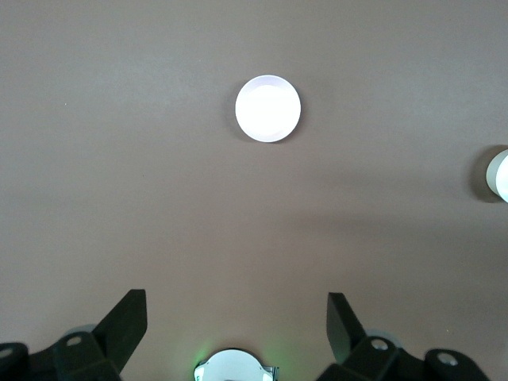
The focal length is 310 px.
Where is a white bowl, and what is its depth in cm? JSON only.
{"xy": [268, 107], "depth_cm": 59.9}
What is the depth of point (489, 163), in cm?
61.3
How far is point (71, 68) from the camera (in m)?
0.609
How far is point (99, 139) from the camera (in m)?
0.637
